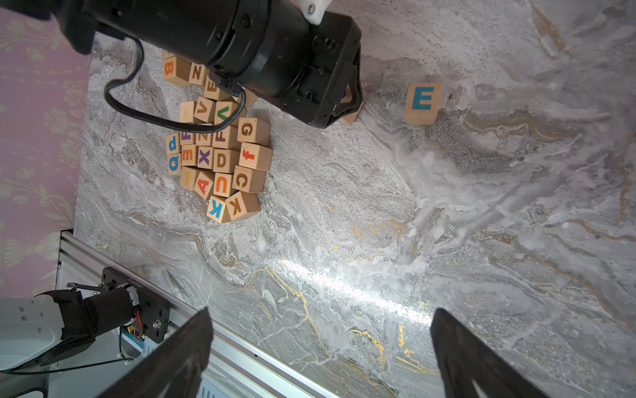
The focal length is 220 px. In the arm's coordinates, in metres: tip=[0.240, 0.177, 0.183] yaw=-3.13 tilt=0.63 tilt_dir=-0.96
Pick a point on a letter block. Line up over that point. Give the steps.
Letter block: at (248, 181)
Going straight down, the gripper lands at: (376, 249)
Error right in the picture ≈ -0.157 m
Error up in the picture ≈ 0.075 m
Picture right, in the arm's axes = (cos(yaw), sin(yaw)) = (cos(-3.13), sin(-3.13)) = (-1.000, -0.012)
Picture up, in the arm's axes = (-sin(yaw), cos(yaw)) = (0.012, -1.000)
Move = error right × picture right + error up × picture up = -0.157 × (-1.000, -0.012) + 0.075 × (0.012, -1.000) = (0.158, -0.073) m
Target = tip + move = (0.240, 0.177) + (0.158, -0.073) = (0.398, 0.104) m
Distance to move = √(0.158² + (-0.073)²) = 0.174 m
Lined up before moving (within 0.02 m)? 0.174 ≥ 0.02, so no
